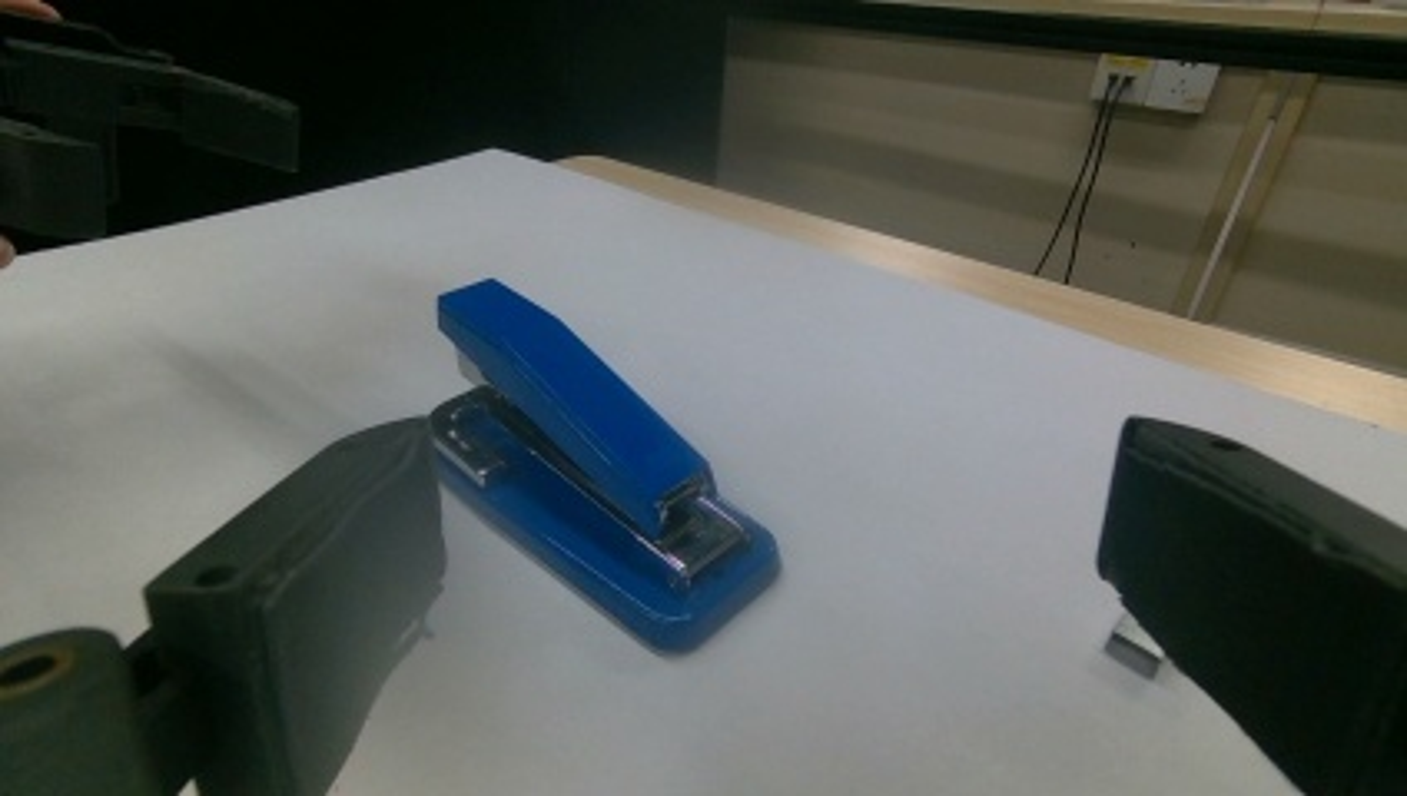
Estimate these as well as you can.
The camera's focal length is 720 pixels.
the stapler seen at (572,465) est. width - 2 inches.
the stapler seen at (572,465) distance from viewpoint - 9 inches.
